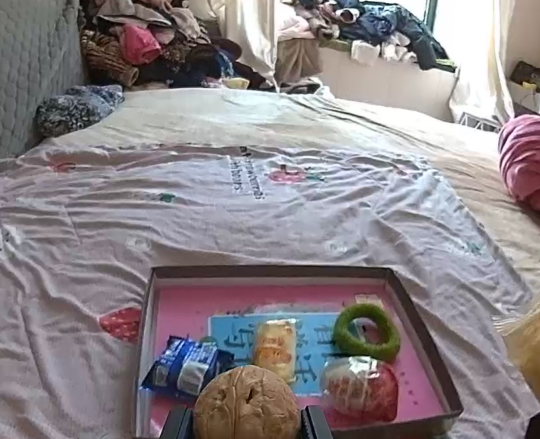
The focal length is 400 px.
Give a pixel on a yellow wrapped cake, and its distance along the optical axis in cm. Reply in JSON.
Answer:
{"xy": [275, 352], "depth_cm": 36.6}

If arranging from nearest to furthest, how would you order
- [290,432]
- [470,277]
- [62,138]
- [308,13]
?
1. [290,432]
2. [470,277]
3. [62,138]
4. [308,13]

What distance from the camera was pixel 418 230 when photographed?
65.6cm

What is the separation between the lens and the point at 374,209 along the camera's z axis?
70.1 cm

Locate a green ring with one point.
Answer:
(365, 330)

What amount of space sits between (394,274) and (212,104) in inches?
41.18

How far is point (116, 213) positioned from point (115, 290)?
0.180 metres

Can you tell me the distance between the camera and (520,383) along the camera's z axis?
386 millimetres

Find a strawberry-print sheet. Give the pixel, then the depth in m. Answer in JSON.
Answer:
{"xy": [47, 336], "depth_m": 0.383}

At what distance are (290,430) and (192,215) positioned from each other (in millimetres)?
533

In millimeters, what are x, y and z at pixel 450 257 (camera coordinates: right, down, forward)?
(289, 50, 601)

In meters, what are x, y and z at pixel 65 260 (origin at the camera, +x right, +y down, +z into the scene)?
(-0.276, 0.045, 0.498)

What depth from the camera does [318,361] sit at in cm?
39.5

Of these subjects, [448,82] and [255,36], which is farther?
[448,82]

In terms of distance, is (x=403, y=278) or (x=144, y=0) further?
(x=144, y=0)

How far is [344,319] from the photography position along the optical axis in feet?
1.412

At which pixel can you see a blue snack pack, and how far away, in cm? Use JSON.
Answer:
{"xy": [185, 364], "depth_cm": 34.4}

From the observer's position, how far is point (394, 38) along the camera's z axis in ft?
8.643

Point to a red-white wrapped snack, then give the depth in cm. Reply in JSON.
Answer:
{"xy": [360, 383], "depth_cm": 31.8}

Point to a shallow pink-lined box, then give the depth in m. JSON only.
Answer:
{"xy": [426, 345], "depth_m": 0.406}

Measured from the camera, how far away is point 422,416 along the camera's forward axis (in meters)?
0.339

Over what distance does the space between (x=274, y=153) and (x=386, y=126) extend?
0.615m

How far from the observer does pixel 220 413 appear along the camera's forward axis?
0.099 meters
